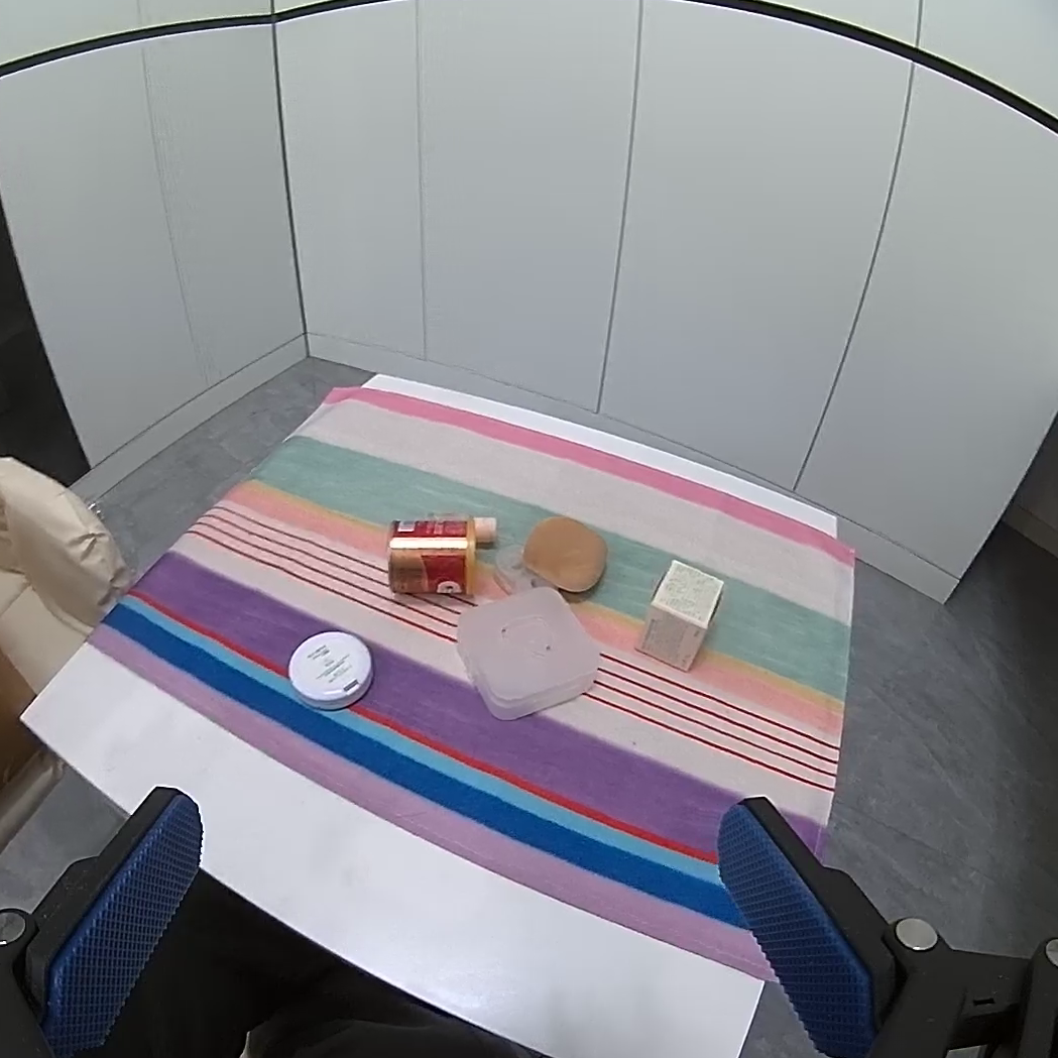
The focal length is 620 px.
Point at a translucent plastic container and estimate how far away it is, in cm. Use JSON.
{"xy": [529, 654], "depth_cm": 43.0}
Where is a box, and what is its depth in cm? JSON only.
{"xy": [685, 599], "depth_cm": 39.7}
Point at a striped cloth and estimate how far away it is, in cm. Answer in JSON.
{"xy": [595, 800], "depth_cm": 36.1}
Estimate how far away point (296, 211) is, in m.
1.319
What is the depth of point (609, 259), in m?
1.032
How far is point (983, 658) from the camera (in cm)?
96.0
